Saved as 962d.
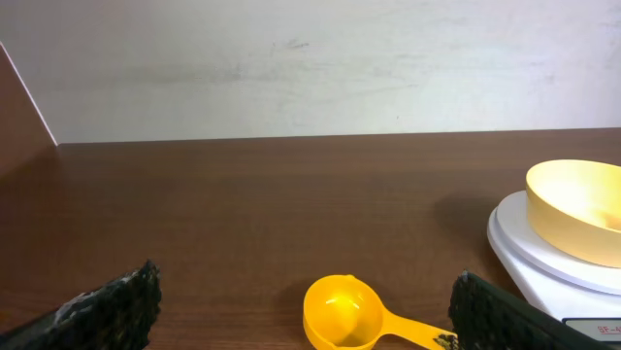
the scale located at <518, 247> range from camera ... 29.6 cm
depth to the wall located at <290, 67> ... 56.3 cm
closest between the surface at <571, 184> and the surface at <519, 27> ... The surface at <571, 184>
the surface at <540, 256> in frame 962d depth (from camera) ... 28.1 cm
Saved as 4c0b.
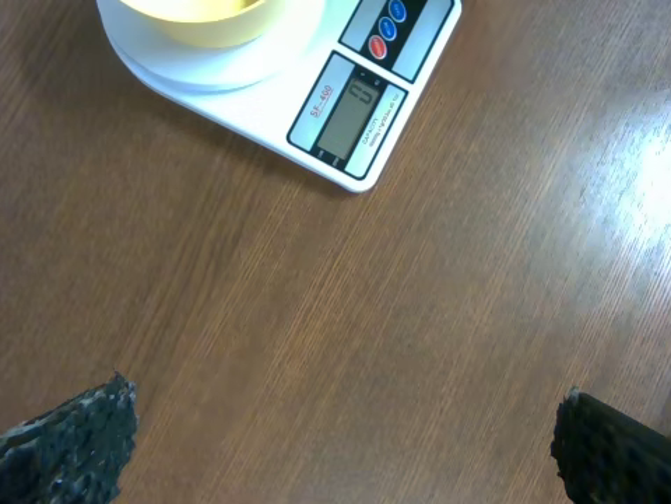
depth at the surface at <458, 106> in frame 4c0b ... 30.8 cm
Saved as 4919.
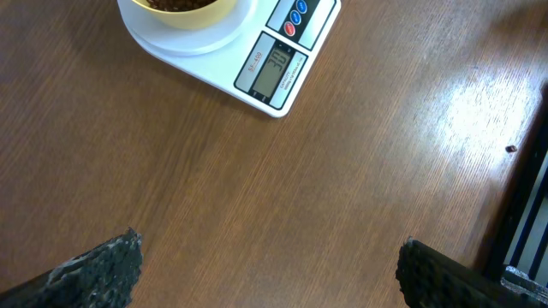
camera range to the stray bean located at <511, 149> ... 30.5 cm
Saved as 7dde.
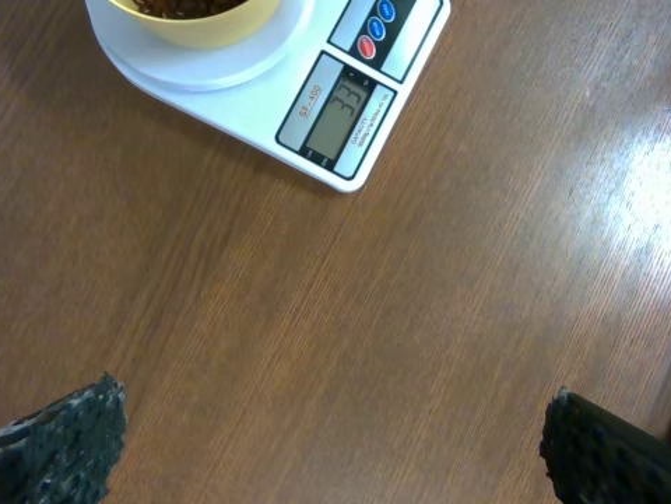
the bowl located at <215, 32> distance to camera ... 24.4 cm
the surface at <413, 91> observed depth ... 31.1 cm
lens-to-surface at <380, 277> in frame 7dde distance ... 29.7 cm
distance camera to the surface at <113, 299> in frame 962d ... 7.4 cm
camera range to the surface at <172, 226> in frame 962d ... 40.1 cm
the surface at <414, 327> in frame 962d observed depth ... 24.2 cm
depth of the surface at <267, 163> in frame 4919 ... 29.7 cm
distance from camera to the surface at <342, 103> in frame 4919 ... 30.6 cm
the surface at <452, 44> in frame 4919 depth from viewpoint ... 31.7 cm
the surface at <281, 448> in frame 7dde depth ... 28.5 cm
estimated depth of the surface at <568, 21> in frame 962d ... 51.4 cm
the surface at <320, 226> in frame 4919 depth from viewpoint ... 29.2 cm
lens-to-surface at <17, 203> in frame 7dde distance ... 30.1 cm
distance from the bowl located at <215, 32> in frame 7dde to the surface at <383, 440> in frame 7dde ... 25.8 cm
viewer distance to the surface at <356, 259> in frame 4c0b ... 29.8 cm
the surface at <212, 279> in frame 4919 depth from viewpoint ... 28.4 cm
